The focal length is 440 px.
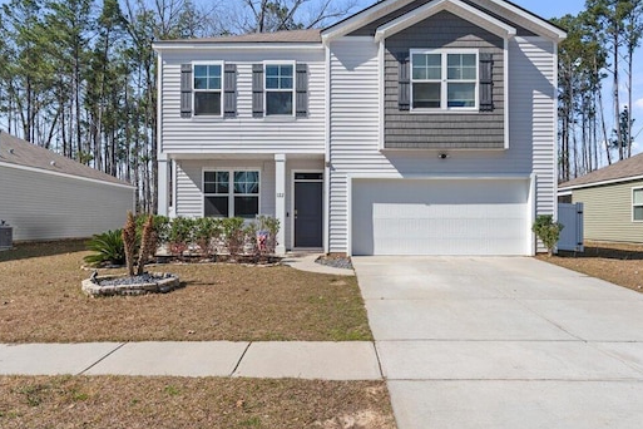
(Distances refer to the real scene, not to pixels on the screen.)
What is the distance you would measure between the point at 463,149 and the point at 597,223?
44.5ft

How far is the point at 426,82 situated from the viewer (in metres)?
11.8

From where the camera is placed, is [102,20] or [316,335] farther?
[102,20]

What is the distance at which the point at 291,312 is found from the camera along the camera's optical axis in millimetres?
6221

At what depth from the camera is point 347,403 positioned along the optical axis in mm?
3428

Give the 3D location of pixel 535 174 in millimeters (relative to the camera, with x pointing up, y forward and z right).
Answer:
(1110, 12138, 6027)

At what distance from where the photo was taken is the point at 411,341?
16.5 feet

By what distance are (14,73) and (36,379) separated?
34740 millimetres

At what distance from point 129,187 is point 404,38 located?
1965 cm

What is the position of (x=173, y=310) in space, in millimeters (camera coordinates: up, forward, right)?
(-1376, 6380, -2117)

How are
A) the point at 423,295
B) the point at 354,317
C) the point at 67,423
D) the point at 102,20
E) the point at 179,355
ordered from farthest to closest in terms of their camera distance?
the point at 102,20 > the point at 423,295 > the point at 354,317 > the point at 179,355 > the point at 67,423

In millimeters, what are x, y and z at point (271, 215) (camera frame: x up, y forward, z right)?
(-20, 13620, -1537)

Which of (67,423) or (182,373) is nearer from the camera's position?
(67,423)

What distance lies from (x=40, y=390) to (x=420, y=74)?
1092 centimetres

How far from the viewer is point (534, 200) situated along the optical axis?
39.8 feet

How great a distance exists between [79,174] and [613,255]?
22005 millimetres

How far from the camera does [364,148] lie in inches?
487

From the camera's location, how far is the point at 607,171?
2166cm

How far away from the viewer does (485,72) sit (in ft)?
38.4

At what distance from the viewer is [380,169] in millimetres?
12336

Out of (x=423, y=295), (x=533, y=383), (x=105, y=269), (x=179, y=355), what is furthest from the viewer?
(x=105, y=269)

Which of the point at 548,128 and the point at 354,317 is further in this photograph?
the point at 548,128

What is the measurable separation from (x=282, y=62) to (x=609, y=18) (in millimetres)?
28116
